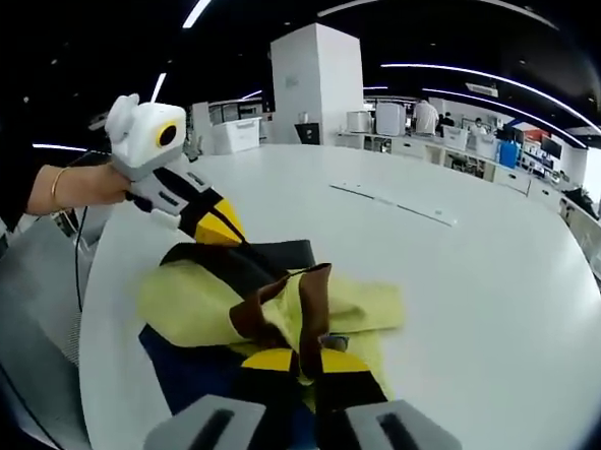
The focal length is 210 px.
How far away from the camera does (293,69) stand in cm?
251.7

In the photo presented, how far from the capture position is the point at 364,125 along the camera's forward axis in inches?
91.72

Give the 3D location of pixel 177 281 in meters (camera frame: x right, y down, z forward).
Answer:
(-0.112, 0.049, 0.167)

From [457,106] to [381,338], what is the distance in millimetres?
7058

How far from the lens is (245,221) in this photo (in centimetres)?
36.7

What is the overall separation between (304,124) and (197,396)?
275.8cm

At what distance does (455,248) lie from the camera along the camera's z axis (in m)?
0.253

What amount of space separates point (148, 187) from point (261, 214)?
0.745ft

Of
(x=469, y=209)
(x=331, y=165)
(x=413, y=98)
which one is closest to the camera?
(x=469, y=209)

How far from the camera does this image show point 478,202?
41.0 cm

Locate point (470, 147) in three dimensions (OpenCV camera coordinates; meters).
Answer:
(1.761, -0.875, 1.622)

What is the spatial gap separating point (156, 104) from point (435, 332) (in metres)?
0.344

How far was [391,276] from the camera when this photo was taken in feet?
0.715

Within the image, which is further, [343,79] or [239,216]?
[343,79]

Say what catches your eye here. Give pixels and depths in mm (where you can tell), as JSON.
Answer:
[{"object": "yellow garment", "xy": [197, 297], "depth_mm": 155}, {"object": "dark template", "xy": [177, 358], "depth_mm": 127}, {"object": "strip", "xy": [418, 211], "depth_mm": 359}, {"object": "round white table", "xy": [497, 281]}]

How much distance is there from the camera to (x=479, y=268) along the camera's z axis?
0.683 ft

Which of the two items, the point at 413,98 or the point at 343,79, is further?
the point at 413,98

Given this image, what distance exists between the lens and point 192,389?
0.354 feet
